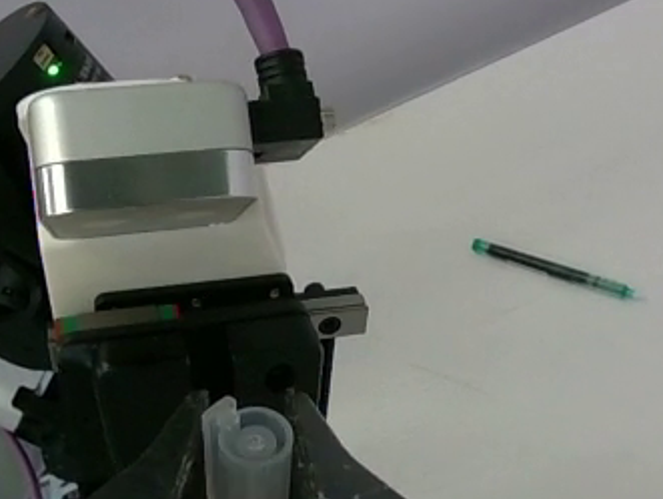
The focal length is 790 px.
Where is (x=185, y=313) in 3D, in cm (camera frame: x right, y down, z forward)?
(-3.5, 1.5, 18.2)

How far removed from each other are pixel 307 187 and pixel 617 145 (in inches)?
9.66

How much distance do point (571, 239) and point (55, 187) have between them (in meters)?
0.488

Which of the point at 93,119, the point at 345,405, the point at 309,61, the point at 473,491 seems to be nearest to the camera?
the point at 93,119

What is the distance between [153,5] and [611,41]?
382mm

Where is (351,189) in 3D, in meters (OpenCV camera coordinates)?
(0.015, -0.049, 0.664)

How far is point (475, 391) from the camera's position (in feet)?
1.697

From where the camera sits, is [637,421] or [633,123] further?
[633,123]

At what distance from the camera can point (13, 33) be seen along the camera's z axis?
228 millimetres

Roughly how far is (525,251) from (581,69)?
19.3 cm

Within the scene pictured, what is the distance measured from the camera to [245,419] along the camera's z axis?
0.122m

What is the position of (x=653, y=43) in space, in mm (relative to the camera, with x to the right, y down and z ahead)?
(261, -167, 675)

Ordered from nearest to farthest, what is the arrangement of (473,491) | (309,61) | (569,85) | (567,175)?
(473,491)
(567,175)
(569,85)
(309,61)

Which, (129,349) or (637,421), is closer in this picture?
(129,349)

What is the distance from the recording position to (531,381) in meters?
0.511

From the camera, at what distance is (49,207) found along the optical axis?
0.138m

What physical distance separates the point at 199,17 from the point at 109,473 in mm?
534

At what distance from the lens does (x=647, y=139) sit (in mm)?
612

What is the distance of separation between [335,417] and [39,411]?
205 mm

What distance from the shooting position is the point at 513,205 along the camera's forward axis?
60.7 centimetres

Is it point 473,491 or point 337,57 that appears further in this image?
point 337,57

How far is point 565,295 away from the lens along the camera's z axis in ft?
1.787

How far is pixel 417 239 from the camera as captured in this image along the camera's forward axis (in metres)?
0.611
